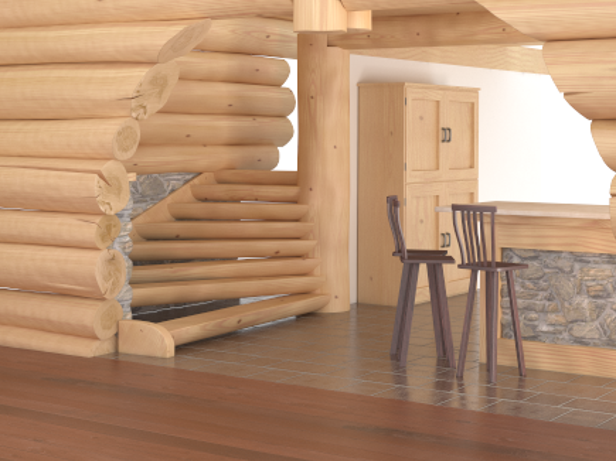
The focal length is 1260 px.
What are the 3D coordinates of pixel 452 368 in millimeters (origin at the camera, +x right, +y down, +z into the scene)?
(1138, 1084, 10050)

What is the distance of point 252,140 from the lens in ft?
46.6

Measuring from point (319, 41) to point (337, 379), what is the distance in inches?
178

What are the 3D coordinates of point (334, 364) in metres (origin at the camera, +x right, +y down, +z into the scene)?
(0.21, 1.07, 10.18)

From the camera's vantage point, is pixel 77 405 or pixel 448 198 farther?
pixel 448 198

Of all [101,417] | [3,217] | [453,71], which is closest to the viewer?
[101,417]

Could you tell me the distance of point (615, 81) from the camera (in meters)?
7.77

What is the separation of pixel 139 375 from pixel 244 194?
13.1 ft

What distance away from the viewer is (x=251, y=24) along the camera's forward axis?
13891mm

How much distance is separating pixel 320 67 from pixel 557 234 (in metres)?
3.94

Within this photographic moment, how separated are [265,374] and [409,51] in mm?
6041

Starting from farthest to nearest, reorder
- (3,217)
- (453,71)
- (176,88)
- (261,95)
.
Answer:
(453,71), (261,95), (176,88), (3,217)

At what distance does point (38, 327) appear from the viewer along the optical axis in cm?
1079

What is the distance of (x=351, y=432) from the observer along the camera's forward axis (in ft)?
25.9

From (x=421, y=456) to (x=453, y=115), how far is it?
25.0ft

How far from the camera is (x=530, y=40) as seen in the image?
1181 centimetres

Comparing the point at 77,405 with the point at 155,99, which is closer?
the point at 77,405

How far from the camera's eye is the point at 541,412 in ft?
27.9

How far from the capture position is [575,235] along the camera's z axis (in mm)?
9807

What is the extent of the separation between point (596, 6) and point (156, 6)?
363 cm

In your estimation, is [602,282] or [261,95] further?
[261,95]

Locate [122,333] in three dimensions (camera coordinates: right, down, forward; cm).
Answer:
(-156, 86, 1059)

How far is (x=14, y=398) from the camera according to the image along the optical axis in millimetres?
8786
